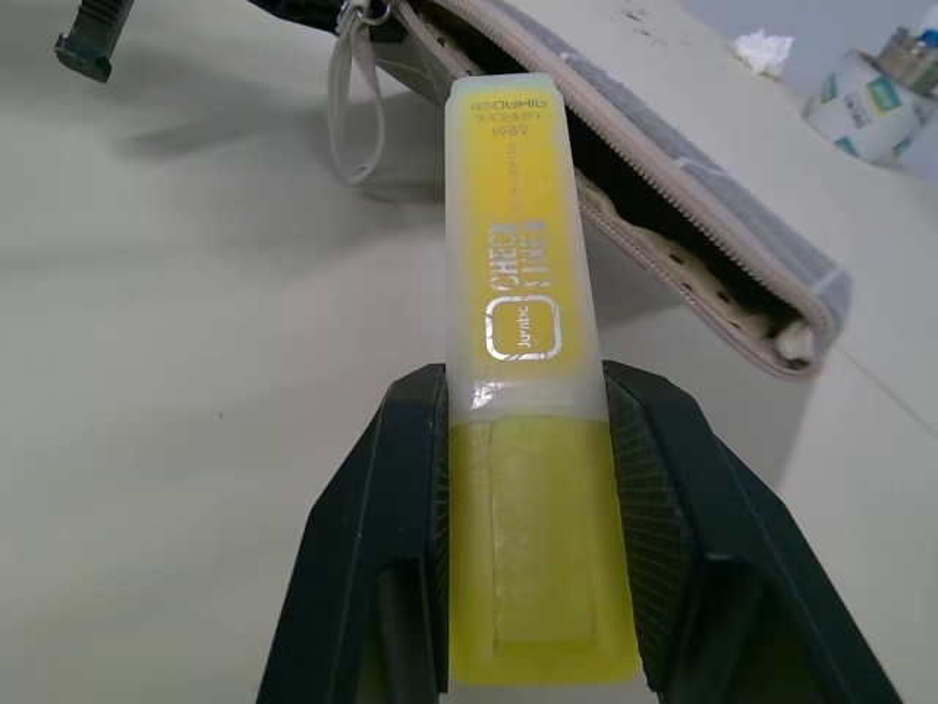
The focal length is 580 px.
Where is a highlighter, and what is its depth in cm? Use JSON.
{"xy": [538, 580], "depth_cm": 7.5}
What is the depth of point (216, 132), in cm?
21.4
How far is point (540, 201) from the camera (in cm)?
10.8
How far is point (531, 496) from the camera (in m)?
0.08
